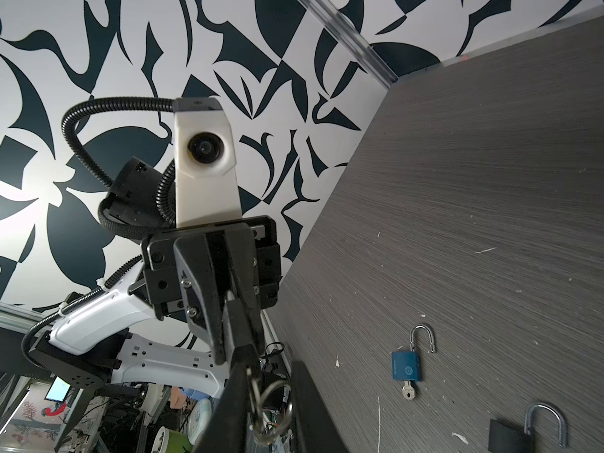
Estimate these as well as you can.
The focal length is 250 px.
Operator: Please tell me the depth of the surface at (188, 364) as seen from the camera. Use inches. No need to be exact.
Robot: Approximately 17 inches
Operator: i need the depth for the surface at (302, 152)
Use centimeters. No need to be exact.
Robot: Approximately 77 centimeters
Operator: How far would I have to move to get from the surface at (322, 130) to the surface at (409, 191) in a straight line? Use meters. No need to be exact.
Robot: Approximately 0.36 meters
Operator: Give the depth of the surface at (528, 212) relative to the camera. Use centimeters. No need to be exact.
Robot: Approximately 36 centimeters
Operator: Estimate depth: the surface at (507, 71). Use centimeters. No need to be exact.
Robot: Approximately 48 centimeters
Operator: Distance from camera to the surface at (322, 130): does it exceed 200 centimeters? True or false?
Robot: False
